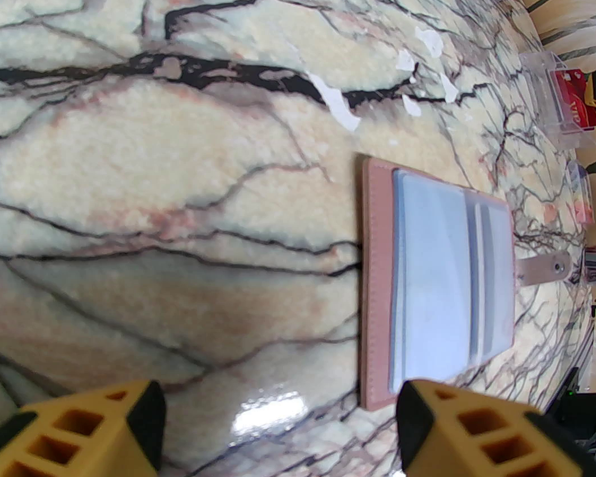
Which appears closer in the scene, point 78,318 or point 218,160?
point 78,318

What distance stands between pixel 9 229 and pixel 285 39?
0.123 meters

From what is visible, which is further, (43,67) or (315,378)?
(315,378)

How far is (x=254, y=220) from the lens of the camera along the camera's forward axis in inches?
4.81

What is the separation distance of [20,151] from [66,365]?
60mm

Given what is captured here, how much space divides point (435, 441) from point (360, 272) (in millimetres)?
84

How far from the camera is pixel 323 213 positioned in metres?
0.140

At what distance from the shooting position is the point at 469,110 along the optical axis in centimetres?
23.0

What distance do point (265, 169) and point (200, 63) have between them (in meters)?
0.043

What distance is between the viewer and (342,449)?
0.441 feet

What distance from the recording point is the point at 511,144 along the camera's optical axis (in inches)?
10.89

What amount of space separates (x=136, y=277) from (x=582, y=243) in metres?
0.614

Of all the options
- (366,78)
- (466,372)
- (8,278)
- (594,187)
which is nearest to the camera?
(8,278)

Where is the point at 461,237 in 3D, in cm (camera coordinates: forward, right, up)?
(17.8, 8.3, 0.0)

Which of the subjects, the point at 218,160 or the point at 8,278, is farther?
the point at 218,160

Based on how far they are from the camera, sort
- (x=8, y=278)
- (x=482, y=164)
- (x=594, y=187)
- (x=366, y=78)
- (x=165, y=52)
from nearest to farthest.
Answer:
(x=8, y=278) → (x=165, y=52) → (x=366, y=78) → (x=482, y=164) → (x=594, y=187)

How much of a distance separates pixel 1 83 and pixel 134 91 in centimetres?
4.4

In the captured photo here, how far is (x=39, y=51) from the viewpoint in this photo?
82 millimetres

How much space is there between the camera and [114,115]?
0.317 ft

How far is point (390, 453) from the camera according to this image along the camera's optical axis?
0.151m

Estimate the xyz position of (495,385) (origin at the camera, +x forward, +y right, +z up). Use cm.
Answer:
(22.0, 13.9, -10.5)

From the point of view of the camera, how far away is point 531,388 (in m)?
0.271

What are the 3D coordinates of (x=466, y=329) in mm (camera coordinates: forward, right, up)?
(175, 87, -47)
